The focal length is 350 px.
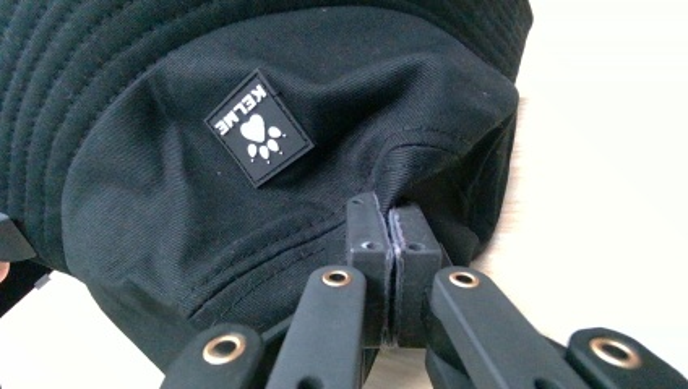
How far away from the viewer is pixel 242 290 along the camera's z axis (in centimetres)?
9.5

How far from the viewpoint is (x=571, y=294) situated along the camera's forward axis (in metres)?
0.127

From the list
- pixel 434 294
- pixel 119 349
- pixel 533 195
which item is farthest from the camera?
pixel 119 349

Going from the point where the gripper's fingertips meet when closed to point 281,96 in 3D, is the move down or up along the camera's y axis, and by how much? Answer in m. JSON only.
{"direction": "up", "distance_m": 0.035}

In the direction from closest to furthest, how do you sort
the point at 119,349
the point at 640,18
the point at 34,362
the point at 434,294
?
the point at 434,294 < the point at 640,18 < the point at 119,349 < the point at 34,362

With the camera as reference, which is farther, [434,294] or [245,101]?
[245,101]

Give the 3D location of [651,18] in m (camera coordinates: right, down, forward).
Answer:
(0.186, -0.107, 0.211)

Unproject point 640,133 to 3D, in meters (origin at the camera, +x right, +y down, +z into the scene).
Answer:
(0.136, -0.028, 0.159)

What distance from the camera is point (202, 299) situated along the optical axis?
0.095 m

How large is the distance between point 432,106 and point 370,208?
3.3 cm

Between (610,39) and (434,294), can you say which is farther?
(610,39)

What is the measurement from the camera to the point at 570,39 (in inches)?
9.50

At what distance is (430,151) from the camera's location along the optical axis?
3.72 inches

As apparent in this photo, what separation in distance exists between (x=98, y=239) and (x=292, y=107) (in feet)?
0.317

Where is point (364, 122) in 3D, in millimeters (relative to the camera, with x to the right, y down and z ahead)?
(6, -21, 100)

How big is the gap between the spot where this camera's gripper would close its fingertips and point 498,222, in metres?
0.085

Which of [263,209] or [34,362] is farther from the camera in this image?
[34,362]

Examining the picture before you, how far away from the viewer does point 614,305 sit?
0.348 ft

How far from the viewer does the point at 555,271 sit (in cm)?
13.6

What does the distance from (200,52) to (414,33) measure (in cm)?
6.4

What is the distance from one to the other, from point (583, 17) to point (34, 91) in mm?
325

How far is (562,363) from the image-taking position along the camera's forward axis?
0.050 meters

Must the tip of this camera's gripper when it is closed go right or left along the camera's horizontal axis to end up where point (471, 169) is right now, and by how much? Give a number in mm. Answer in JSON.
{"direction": "right", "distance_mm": 35}

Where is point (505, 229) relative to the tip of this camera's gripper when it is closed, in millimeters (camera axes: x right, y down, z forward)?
(66, 7, 49)

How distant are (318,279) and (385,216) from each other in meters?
0.033

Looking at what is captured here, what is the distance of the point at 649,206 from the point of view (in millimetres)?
134

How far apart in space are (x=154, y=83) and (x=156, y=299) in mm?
65
